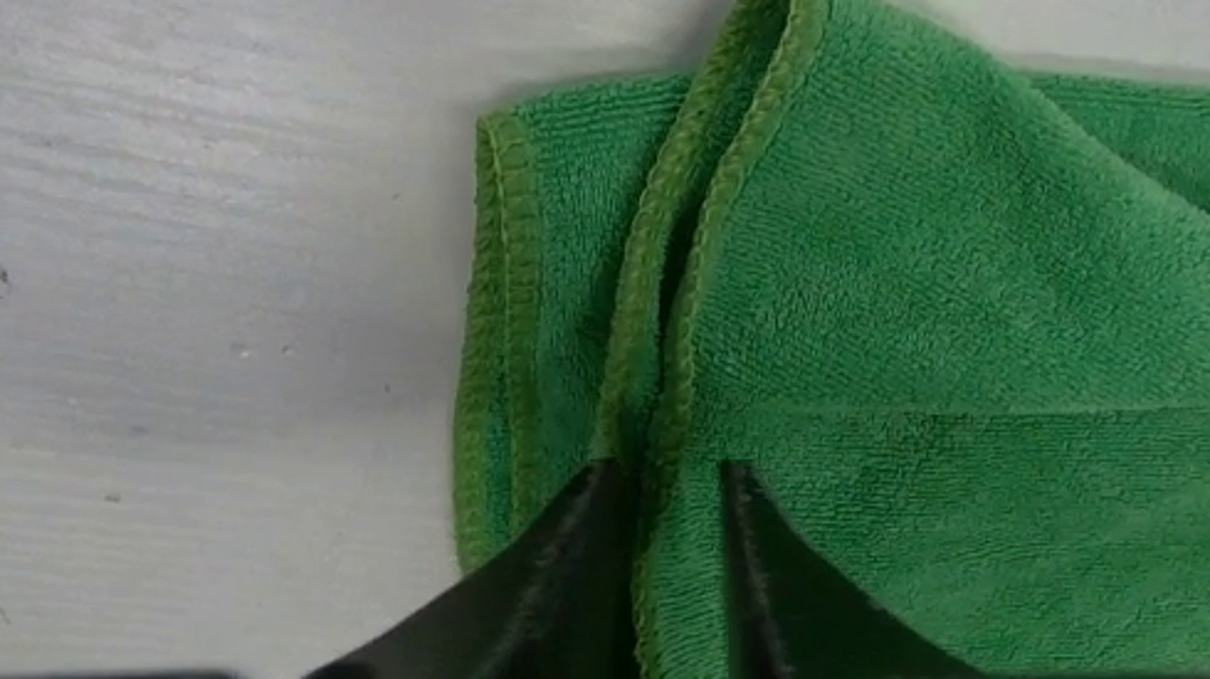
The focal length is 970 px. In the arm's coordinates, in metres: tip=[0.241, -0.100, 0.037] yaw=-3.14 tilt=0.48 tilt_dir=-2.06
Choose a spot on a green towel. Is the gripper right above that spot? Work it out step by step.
Green towel: at (1112, 371)
Spot straight below the gripper: (667, 458)
Offset right in the image ≈ 0.078 m
Offset up in the image ≈ 0.006 m
Image right, in the arm's axes = (cos(yaw), sin(yaw)) = (cos(-3.14), sin(-3.14)) = (-1.000, -0.002)
Image up, in the arm's axes = (-sin(yaw), cos(yaw)) = (0.002, -1.000)
Move = offset right · image right + offset up · image up = 0.078 · (-1.000, -0.002) + 0.006 · (0.002, -1.000) = (-0.078, -0.006) m
New position = tip + move = (0.241, -0.100) + (-0.078, -0.006) = (0.163, -0.106) m
Length of the move = √((-0.078)² + (-0.006)²) = 0.078 m
Lined up (within 0.02 m)? 0.078 ≥ 0.02, so no
